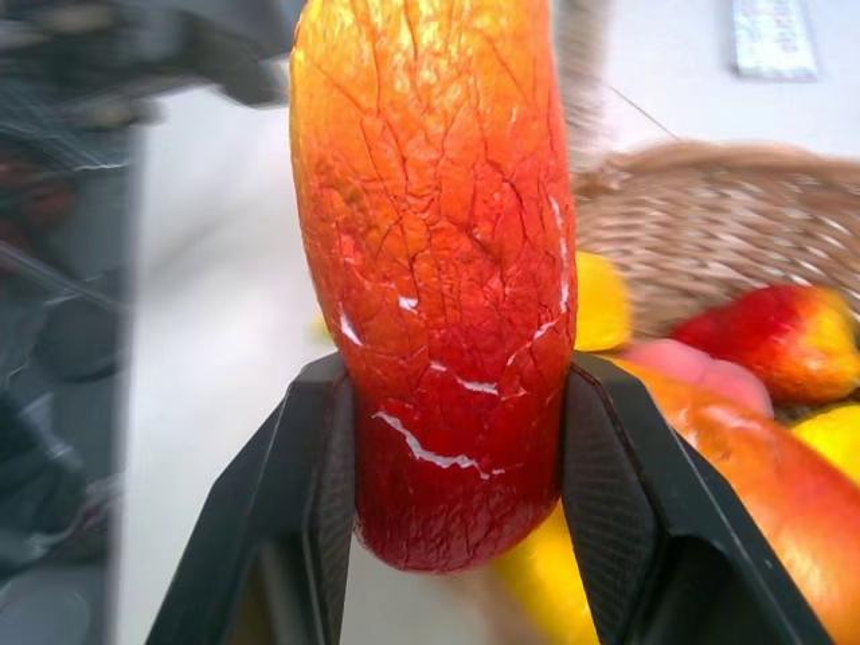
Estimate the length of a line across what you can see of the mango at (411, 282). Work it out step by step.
Real size ~ 3.8 cm
Edges: (316, 292), (574, 266)
Apparent size = sqrt((574 - 316)**2 + (292 - 266)**2) = 259 px
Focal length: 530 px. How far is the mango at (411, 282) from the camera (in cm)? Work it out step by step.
Depth = focal length * real size / apparent size = 530 * 3.8 / 259 = 7.8 cm
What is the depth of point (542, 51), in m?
0.07
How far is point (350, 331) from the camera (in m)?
0.08
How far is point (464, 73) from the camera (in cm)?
6.8
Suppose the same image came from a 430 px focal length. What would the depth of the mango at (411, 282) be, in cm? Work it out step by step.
Depth = focal length * real size / apparent size = 430 * 3.8 / 259 = 6.3 cm
